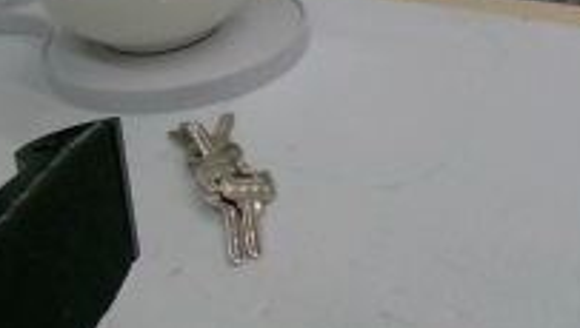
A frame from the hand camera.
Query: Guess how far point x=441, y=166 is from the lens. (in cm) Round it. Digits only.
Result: 29
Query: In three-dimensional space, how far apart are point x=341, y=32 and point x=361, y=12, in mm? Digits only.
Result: 34
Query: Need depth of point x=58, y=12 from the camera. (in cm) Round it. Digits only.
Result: 36
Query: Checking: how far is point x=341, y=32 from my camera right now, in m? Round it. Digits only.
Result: 0.41
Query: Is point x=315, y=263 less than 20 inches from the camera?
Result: yes
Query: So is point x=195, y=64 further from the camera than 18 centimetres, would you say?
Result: yes
